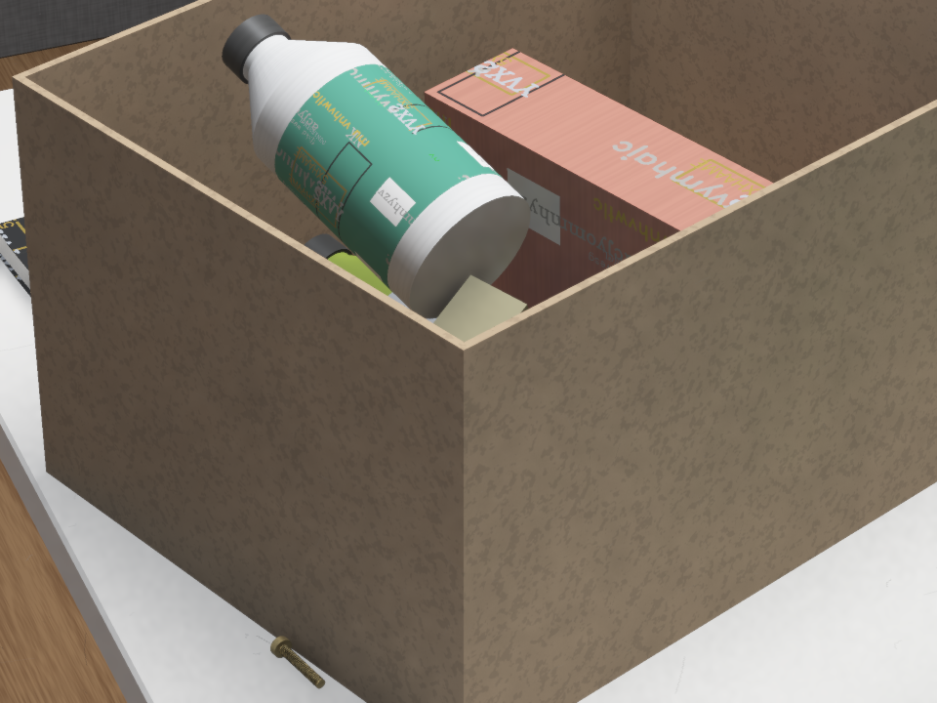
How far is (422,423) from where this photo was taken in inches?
53.11

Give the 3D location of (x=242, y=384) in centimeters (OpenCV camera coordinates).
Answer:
(-9.9, 1.4, 144.3)

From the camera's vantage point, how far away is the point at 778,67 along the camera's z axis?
1.70 meters

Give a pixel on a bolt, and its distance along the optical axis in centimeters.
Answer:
[286,651], 148.8 centimeters

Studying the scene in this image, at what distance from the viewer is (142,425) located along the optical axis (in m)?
1.52

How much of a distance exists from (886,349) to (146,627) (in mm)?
363

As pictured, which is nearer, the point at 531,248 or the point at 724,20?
the point at 531,248

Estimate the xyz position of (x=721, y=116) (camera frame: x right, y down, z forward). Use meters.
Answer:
(0.134, -0.124, 1.749)

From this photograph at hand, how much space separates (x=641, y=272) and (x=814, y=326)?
5.38 inches

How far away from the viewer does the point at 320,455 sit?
4.650 feet

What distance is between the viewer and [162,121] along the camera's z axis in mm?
1561

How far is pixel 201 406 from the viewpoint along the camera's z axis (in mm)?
1477

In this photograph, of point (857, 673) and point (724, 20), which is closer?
point (857, 673)

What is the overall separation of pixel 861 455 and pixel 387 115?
0.29 metres

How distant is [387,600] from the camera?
1.42 m

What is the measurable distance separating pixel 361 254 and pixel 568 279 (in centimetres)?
16.8

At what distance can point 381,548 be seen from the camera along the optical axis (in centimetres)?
141.0

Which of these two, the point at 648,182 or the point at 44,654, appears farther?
the point at 44,654
